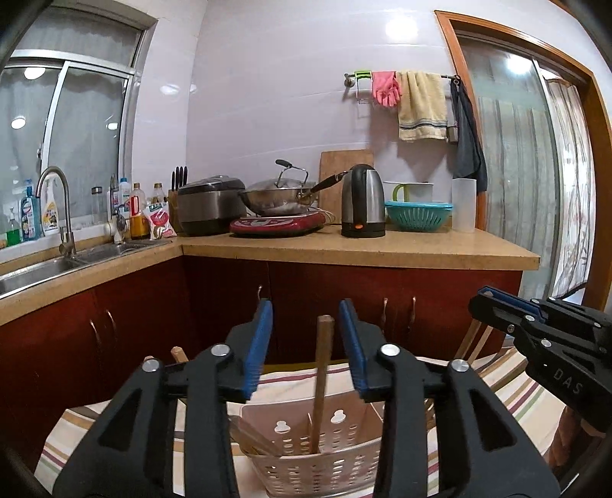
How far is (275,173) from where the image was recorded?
1207 mm

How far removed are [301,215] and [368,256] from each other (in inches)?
14.37

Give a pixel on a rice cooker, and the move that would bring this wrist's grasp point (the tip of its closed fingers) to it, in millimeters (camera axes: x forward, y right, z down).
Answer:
[210, 208], offset (745, -378, -191)

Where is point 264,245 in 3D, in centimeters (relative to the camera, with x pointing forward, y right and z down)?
(66.5, -12.0, -0.6)

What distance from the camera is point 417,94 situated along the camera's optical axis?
31.41 inches

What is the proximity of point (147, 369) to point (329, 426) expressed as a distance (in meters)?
0.21

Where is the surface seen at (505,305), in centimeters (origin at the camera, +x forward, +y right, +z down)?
(10.5, 12.4, 3.6)

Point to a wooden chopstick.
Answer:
[322, 379]

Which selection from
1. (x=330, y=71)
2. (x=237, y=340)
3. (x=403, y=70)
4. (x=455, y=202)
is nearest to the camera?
(x=237, y=340)

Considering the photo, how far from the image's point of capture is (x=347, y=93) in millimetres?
998

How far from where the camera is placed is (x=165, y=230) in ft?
3.00

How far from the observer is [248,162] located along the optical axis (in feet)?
4.09

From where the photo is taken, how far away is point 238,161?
1.26 metres

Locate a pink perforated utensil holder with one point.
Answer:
(306, 466)

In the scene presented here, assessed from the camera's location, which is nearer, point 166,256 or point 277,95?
point 166,256

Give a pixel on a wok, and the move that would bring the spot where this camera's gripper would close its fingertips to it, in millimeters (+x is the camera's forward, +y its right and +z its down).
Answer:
(279,197), offset (695, -96, -211)

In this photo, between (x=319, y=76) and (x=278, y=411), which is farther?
(x=319, y=76)

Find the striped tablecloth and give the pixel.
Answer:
(508, 387)

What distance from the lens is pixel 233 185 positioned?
959 millimetres

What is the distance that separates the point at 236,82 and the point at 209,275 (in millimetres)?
1202

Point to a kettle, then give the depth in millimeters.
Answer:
(363, 201), 686 millimeters

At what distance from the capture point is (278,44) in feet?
3.39

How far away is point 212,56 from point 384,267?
1.78 metres
